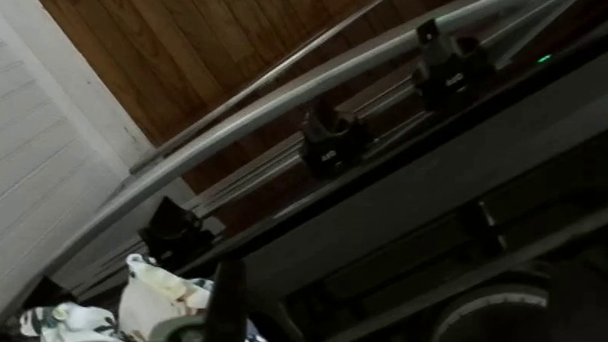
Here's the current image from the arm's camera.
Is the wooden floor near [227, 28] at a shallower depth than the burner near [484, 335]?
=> no
